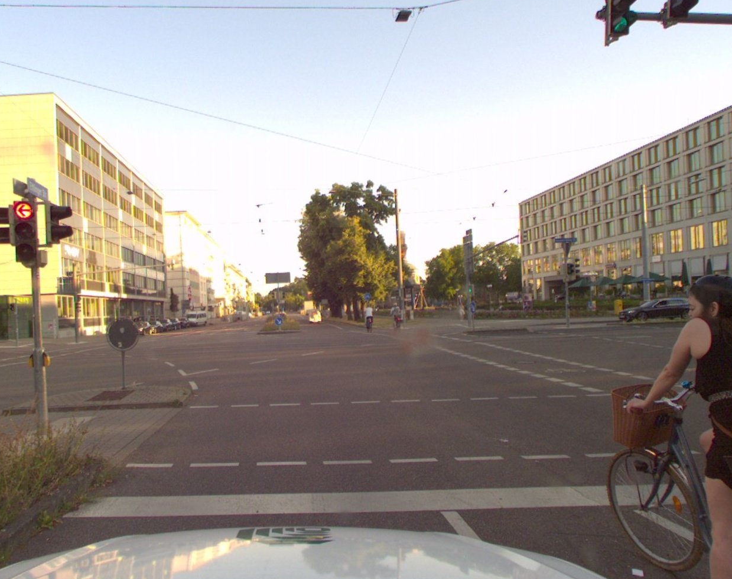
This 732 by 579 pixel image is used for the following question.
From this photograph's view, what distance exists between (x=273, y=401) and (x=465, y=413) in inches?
133

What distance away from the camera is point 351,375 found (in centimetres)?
1370

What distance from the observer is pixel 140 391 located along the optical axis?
35.2 ft

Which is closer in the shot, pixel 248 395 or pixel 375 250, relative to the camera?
pixel 248 395

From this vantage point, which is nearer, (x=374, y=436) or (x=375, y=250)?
(x=374, y=436)

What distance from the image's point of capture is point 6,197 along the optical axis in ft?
161

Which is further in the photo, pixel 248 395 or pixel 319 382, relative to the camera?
pixel 319 382

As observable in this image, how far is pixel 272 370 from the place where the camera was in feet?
49.5

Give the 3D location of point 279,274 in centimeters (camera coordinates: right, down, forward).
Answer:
(-727, -116, 4587)

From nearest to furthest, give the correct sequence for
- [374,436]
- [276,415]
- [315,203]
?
1. [374,436]
2. [276,415]
3. [315,203]

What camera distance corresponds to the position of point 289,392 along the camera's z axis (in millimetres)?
11071

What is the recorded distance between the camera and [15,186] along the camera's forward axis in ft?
23.2

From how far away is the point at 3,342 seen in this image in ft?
140

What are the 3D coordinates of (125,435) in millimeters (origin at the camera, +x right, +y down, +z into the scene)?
(-3125, 1867, 6947)

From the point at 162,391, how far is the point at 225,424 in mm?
3300

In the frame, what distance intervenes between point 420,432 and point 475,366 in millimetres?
8071

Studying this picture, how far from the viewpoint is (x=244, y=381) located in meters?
12.8

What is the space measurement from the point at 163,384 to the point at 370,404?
4.92m

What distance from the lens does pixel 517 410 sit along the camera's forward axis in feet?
30.0

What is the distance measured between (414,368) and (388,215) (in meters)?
54.4

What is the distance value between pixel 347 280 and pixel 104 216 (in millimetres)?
29806

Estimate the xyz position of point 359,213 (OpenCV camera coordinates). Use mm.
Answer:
(-1347, -8768, 68749)

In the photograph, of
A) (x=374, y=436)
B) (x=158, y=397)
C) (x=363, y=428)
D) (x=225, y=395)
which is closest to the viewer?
(x=374, y=436)
